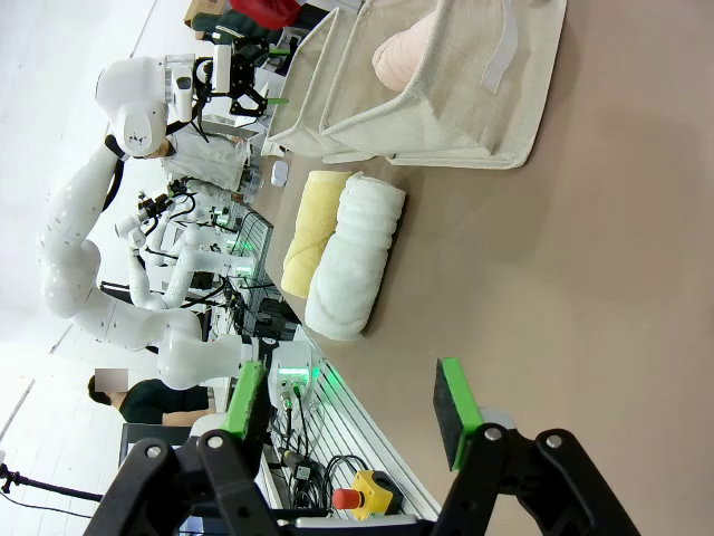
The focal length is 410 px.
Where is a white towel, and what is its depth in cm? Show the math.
Position in the image: (357, 251)
Endpoints: (327, 337), (381, 179)
Size in pixels = √((381 − 327)² + (337 − 179)²) = 167 px
True size ≈ 20.7 cm
Depth = focal length × true size / size in pixels = 410 × 20.7 / 167 = 50.8 cm
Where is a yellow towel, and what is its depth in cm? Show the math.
Position in the image: (307, 229)
Endpoints: (292, 294), (331, 171)
Size in pixels = √((331 − 292)² + (294 − 171)²) = 129 px
True size ≈ 21.0 cm
Depth = focal length × true size / size in pixels = 410 × 21.0 / 129 = 66.7 cm
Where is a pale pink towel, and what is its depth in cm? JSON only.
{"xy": [406, 50], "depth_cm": 41.8}
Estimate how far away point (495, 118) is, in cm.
32.2
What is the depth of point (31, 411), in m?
2.60
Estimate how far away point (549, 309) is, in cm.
28.8
